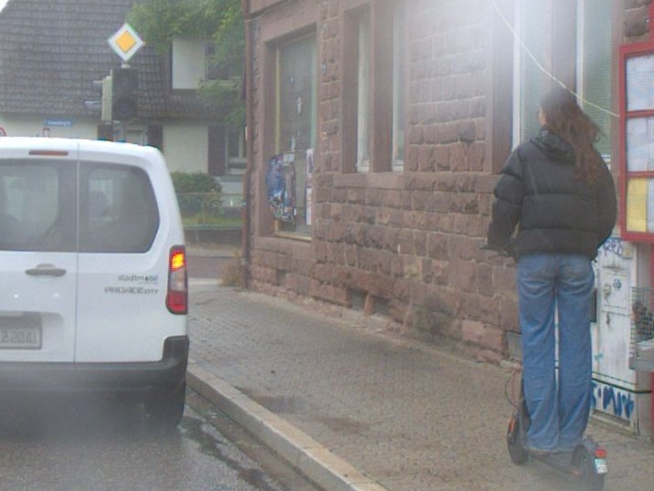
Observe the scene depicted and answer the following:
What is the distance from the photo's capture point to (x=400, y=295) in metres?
13.9

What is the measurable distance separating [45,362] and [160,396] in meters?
0.73

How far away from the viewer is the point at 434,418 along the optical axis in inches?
370

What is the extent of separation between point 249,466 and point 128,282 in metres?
1.29

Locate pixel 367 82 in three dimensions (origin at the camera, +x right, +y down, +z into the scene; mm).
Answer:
(425, -1656, 15728)

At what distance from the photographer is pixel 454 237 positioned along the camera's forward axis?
1245 centimetres

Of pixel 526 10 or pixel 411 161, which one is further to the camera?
pixel 411 161

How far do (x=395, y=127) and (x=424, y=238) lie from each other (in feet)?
5.99

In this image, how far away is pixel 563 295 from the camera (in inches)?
282

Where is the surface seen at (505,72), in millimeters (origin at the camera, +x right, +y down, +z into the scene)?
(1401, -1290, 11655)

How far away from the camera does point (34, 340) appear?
8.76 meters

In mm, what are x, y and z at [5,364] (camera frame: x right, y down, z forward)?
(-1898, 673, 8720)

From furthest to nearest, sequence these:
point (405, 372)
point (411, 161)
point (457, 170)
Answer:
point (411, 161) > point (457, 170) > point (405, 372)

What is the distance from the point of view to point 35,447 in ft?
28.4

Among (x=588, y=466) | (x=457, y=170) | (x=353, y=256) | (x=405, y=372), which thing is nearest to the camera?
(x=588, y=466)

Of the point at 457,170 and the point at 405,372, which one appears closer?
the point at 405,372

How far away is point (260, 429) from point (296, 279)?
26.9ft

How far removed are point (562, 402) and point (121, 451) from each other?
2.96 m

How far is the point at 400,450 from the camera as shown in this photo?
845cm

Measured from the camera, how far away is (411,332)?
1359 centimetres

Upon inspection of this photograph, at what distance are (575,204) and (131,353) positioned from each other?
311cm

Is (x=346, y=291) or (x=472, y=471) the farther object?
(x=346, y=291)

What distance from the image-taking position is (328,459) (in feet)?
26.4
